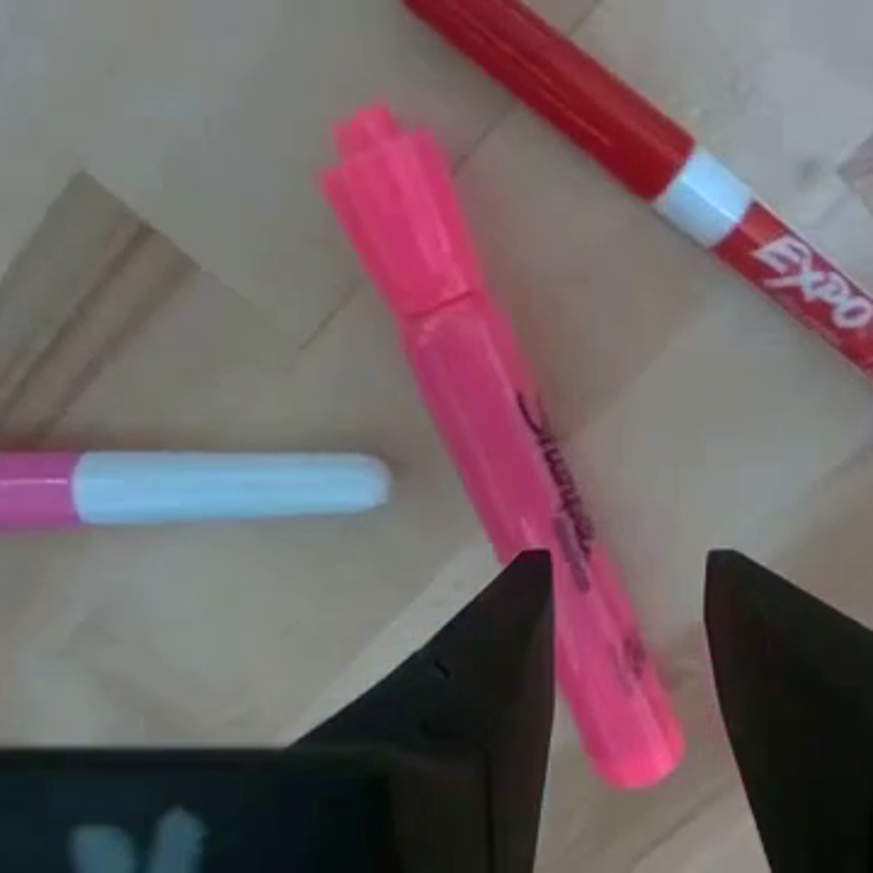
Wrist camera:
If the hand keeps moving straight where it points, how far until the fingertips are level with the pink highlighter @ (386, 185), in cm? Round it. Approximately 2 cm.
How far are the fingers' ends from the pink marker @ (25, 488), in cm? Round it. Something like 10 cm.
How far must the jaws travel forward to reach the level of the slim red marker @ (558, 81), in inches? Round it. 1 in ahead.
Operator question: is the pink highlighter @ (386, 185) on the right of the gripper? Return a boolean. False
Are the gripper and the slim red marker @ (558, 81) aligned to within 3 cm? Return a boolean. False
